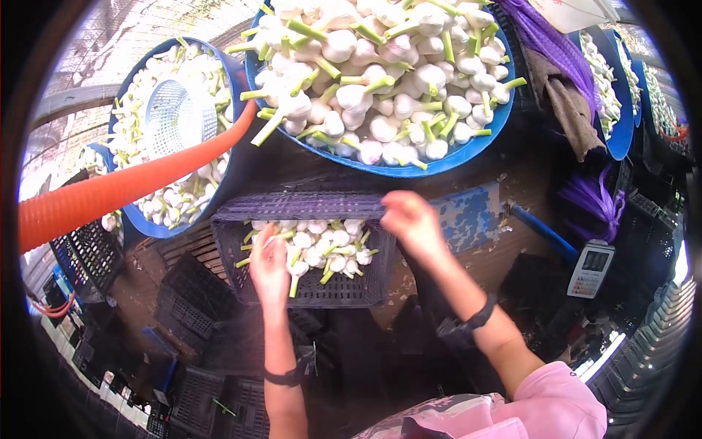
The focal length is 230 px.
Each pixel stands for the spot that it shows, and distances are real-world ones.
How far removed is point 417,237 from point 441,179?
722 millimetres

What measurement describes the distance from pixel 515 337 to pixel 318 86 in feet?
1.957

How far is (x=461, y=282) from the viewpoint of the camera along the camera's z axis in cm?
31.0

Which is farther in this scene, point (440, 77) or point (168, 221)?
point (168, 221)

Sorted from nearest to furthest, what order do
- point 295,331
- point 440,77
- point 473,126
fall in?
point 440,77
point 473,126
point 295,331

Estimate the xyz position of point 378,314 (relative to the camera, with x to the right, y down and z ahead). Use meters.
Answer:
(0.101, 0.516, 1.215)

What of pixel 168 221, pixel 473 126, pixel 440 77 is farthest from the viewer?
pixel 168 221

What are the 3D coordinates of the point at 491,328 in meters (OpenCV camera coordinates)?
(0.215, 0.170, 0.295)

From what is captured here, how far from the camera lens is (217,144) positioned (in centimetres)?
23.2

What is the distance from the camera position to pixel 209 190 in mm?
479

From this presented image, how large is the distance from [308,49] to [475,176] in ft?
4.321

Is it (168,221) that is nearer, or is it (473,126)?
(473,126)

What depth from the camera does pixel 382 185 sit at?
0.763 metres

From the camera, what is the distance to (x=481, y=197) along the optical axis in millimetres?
883

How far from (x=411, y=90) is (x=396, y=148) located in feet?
0.465

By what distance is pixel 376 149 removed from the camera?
0.489 meters

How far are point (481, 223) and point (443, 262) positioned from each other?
0.779 m

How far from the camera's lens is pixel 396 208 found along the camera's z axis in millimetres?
363

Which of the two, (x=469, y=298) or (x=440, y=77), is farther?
(x=440, y=77)

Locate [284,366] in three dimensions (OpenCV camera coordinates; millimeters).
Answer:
(-123, 230, 296)

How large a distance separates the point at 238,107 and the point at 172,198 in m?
0.353

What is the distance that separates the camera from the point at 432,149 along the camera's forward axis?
0.486 meters

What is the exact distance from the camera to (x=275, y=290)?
30.6 centimetres
